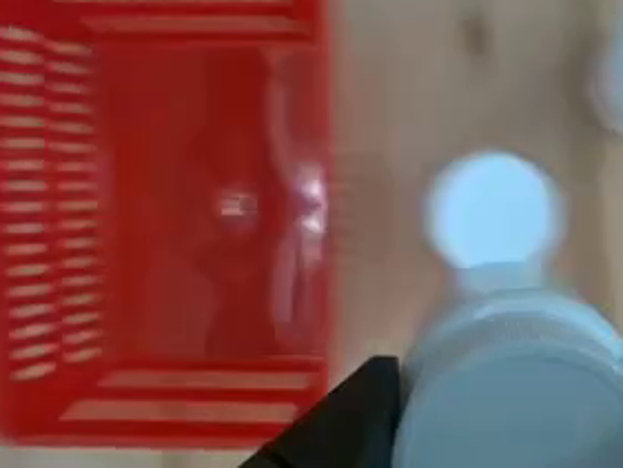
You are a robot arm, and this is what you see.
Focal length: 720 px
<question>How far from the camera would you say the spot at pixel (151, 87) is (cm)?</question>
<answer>It's 29.7 centimetres away.</answer>
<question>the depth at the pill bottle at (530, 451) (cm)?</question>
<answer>Roughly 8.5 centimetres.</answer>
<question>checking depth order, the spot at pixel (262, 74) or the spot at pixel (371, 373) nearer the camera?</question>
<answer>Pretty sure it's the spot at pixel (371, 373).</answer>
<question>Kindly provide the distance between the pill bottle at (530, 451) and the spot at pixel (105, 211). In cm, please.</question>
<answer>I'd say 24.6 centimetres.</answer>
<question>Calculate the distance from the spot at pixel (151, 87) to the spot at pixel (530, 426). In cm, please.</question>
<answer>I get 24.2 centimetres.</answer>
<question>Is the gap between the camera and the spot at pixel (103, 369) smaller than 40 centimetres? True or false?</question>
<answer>True.</answer>
